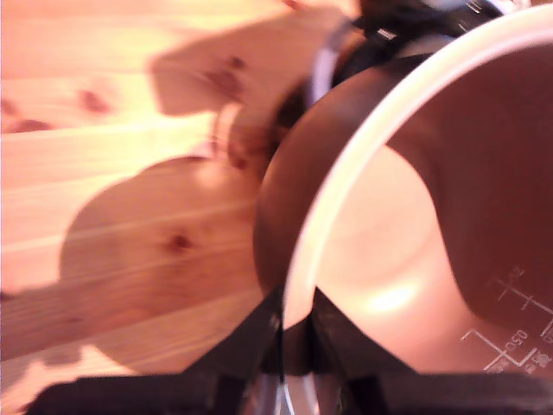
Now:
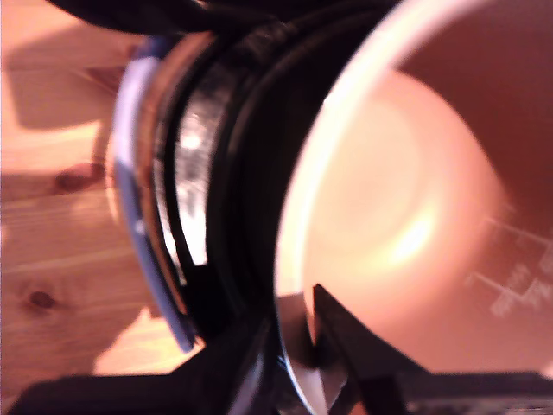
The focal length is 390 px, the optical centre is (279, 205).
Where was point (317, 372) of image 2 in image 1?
moved
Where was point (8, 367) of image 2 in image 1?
[158, 294]
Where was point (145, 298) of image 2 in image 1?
[251, 241]
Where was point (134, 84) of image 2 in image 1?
[325, 62]
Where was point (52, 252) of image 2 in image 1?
[187, 206]
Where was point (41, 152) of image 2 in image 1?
[176, 132]
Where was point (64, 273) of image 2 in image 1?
[196, 221]
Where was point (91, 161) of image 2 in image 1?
[210, 139]
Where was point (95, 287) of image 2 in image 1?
[217, 232]
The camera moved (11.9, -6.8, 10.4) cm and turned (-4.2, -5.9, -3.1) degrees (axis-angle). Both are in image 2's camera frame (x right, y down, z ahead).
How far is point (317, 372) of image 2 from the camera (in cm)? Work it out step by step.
Same point in image 1: it moved, so can't triangulate
Estimated depth ≈ 11.6 cm
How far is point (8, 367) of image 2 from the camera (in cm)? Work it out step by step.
Same point in image 1: (158, 294)
Lens distortion: small
With the camera's turn undone = (158, 294) rotated by (4.2, 5.9, 3.1) degrees = (198, 257)
Parallax in x = 198 - 8 = 190 px
Pixels from centre = 198 - 279 = -81 px
Depth = (focal length · move right - pixels from centre · move ahead) / parallax = (390 · 11.9 - (-81) · 10.4) / 190 = (4641 - (-842.4)) / 190 = 5483.4 / 190 = 28.9 cm
